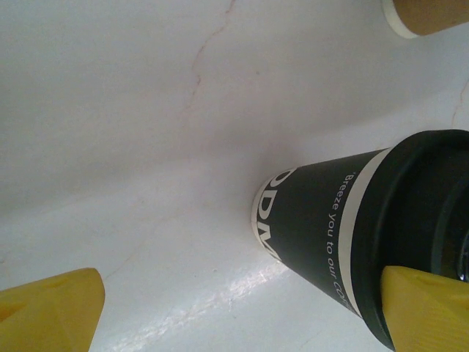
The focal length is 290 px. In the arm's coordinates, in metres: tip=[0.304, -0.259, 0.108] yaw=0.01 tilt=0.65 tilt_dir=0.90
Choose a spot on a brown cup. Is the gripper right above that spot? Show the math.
Brown cup: at (412, 18)
Going straight down, the gripper lands at: (174, 239)
Offset right in the image ~ 0.195 m
Offset up in the image ~ 0.171 m
Image right, in the arm's axes = (cos(yaw), sin(yaw)) = (cos(0.01), sin(0.01)) = (1.000, 0.010)
Image up, in the arm's axes = (-sin(yaw), cos(yaw)) = (-0.010, 1.000)
Move = offset right * image right + offset up * image up = 0.195 * (1.000, 0.010) + 0.171 * (-0.010, 1.000) = (0.193, 0.173) m
Target = tip + move = (0.304, -0.259) + (0.193, 0.173) = (0.497, -0.086) m
Length of the move = sqrt(0.193**2 + 0.173**2) = 0.259 m
Lined up (within 0.02 m)? 0.259 >= 0.02, so no
